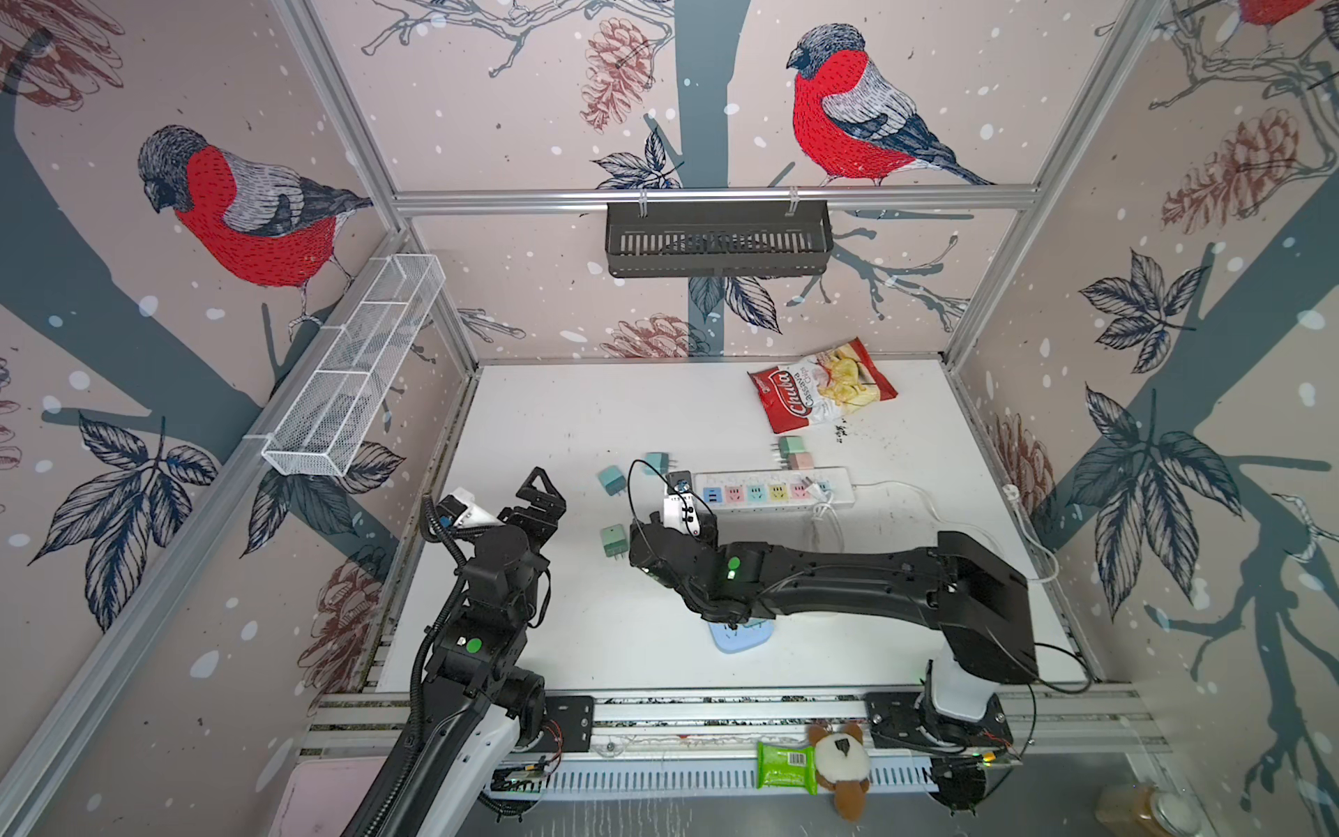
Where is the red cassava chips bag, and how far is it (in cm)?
(826, 385), 110.5 cm
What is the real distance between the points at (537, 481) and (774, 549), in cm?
35.4
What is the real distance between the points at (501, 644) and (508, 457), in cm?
56.6
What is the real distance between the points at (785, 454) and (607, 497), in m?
0.371
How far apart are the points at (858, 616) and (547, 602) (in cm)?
38.2
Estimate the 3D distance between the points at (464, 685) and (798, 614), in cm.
35.3
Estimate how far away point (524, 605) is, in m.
0.594
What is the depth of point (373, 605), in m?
0.910
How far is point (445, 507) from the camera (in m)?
0.637
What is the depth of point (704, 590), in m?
0.591
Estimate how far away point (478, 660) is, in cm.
53.5
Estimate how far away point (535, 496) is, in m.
0.672
